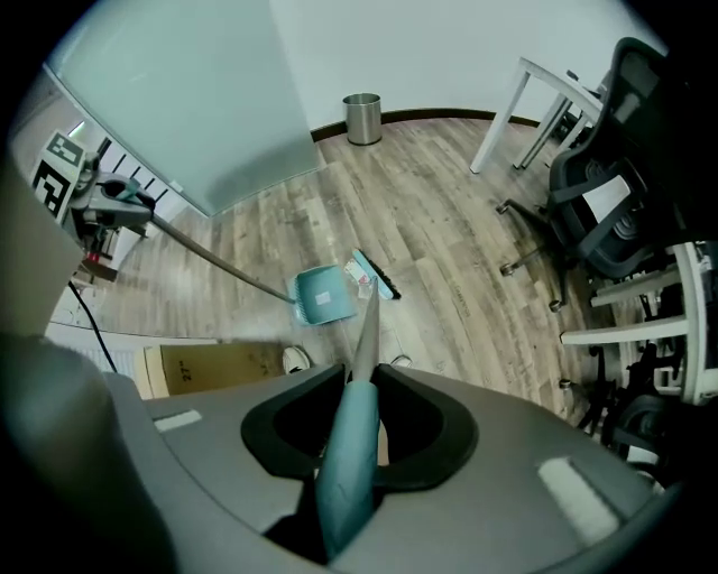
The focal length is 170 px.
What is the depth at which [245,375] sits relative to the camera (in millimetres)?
548

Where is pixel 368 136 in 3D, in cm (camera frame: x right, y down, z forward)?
(3.5, -95.6, 89.9)

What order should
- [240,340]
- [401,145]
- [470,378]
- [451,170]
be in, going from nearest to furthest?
[470,378] < [240,340] < [451,170] < [401,145]

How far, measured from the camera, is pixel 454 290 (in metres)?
0.686

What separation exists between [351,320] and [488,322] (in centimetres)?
60.7

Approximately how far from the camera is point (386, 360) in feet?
2.097

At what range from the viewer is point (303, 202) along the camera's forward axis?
864 mm

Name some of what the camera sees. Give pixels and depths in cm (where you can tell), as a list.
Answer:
- metal bin [361, 117]
- pan [323, 297]: 71.7 cm

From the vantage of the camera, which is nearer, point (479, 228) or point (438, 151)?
point (479, 228)

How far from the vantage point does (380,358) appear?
25.32 inches

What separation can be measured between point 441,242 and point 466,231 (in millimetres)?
161

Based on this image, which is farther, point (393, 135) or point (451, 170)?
point (393, 135)

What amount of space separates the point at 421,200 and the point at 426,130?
768 mm

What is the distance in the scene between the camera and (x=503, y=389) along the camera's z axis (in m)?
0.554

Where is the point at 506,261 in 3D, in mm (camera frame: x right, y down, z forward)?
(724, -103, 699)

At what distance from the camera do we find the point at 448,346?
0.631 m

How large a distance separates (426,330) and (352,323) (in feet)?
1.009

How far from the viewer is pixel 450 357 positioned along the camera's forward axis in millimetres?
620
